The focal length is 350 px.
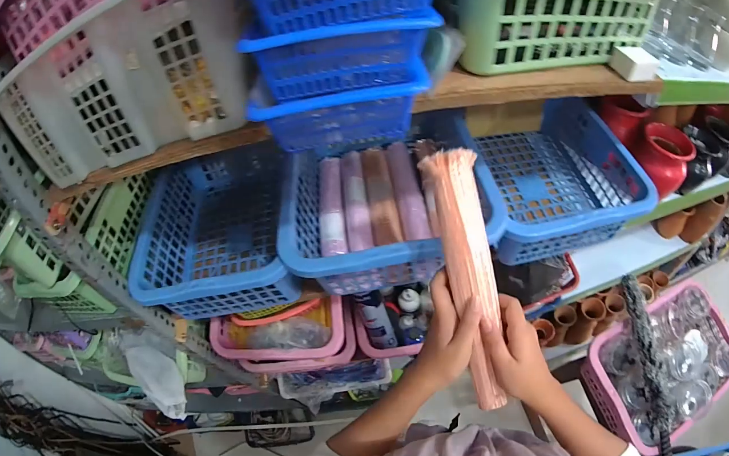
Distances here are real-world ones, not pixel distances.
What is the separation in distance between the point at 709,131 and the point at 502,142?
1.765 ft

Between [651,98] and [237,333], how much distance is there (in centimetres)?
93.4

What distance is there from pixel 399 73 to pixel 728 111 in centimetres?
99.0

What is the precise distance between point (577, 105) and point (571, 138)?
0.079 meters

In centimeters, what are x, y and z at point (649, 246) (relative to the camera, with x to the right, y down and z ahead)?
(102.4, 9.1, 96.3)

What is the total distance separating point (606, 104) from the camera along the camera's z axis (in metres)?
0.583

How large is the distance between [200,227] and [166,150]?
0.433 meters

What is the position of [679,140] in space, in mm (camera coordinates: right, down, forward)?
(643, -175, 487)

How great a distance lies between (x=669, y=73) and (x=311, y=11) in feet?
1.661

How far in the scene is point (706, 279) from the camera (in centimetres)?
144.1

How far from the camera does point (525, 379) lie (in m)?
0.321

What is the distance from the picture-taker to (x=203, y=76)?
0.855 feet

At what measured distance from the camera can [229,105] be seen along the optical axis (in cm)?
28.1

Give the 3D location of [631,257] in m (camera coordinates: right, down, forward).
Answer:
(0.932, 0.127, 0.976)

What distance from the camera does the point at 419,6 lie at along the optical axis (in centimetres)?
18.0

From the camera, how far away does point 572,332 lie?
3.826ft

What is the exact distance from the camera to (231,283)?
0.465m

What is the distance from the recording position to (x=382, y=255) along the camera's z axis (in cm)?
43.4
